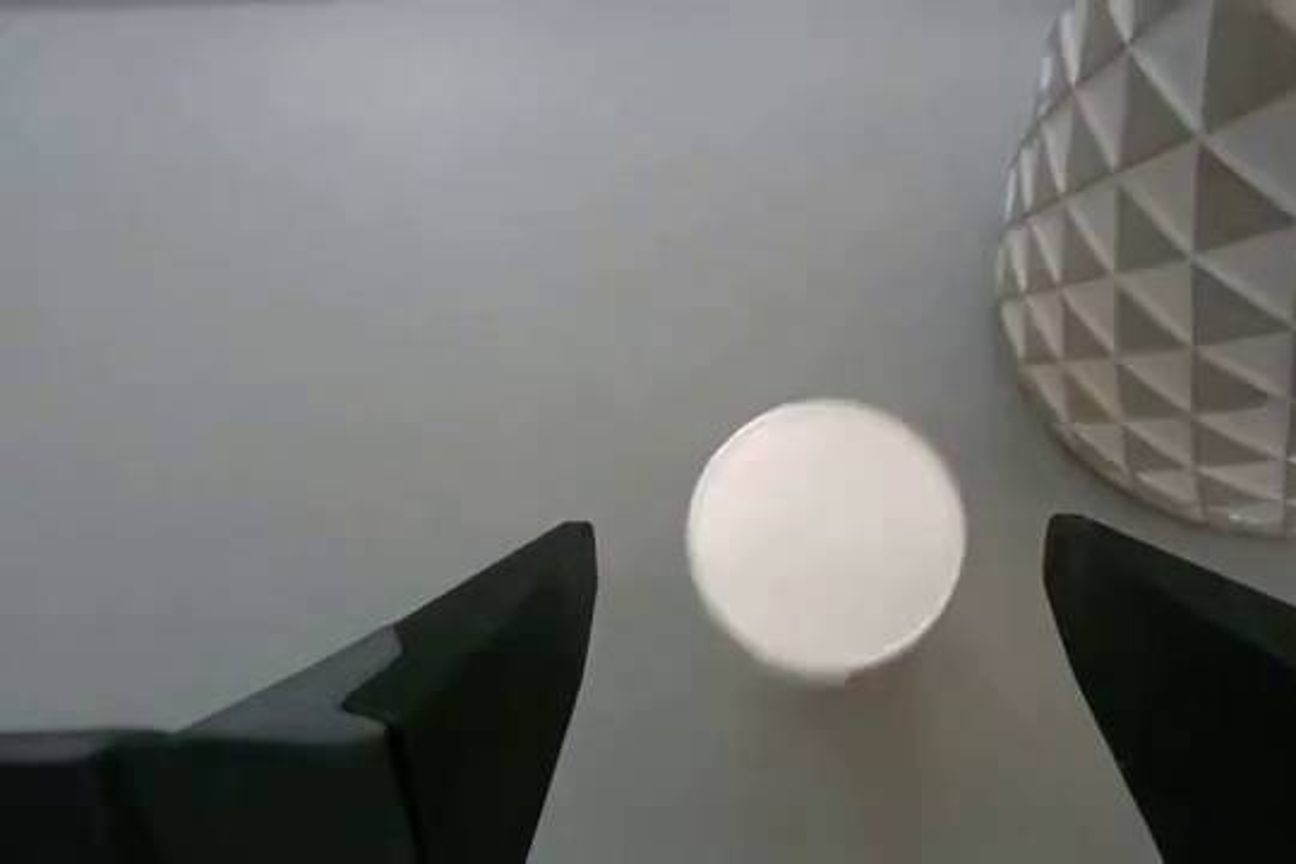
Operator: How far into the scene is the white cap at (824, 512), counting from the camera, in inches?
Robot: Estimated at 5.3 inches.
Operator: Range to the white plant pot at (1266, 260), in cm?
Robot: 10.1 centimetres or so.
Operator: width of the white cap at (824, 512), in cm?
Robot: Around 4.7 centimetres, I'd say.
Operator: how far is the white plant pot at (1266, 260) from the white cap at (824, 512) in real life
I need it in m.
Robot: Roughly 0.074 metres in a straight line.
